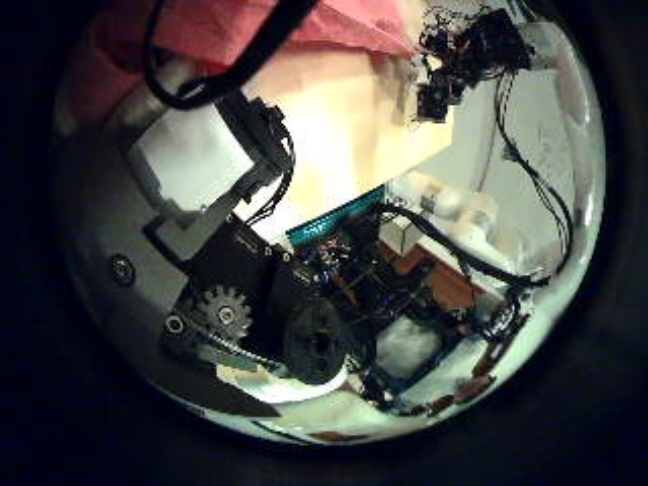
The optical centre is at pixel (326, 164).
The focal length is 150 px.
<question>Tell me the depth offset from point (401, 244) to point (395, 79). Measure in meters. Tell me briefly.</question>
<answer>About -0.813 metres.</answer>
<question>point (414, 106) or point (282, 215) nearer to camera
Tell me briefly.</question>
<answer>Point (282, 215) is closer.</answer>
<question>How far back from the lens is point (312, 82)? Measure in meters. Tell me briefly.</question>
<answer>Roughly 0.225 metres from the viewpoint.</answer>
